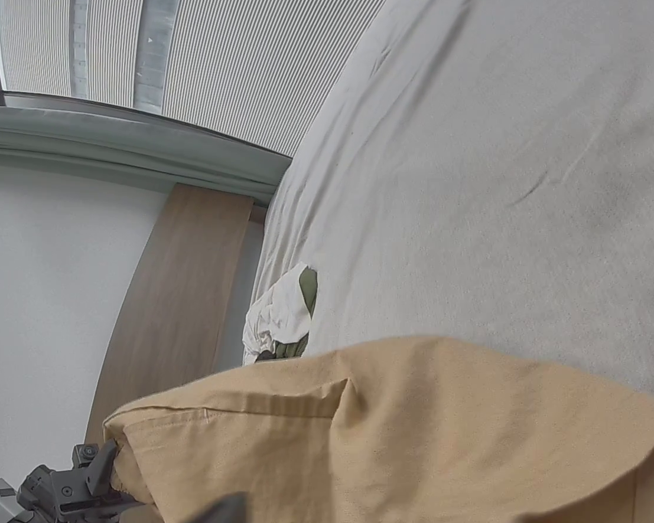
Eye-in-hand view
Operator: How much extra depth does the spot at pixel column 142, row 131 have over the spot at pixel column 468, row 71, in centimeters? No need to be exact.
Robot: 89 cm.
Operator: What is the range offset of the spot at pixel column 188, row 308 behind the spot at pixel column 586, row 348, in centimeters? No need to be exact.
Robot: 97 cm.
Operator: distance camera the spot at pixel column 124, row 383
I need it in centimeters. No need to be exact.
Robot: 85 cm.
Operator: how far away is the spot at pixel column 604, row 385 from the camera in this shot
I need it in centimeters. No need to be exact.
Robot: 9 cm.
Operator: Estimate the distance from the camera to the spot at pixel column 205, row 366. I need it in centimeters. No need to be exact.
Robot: 98 cm.
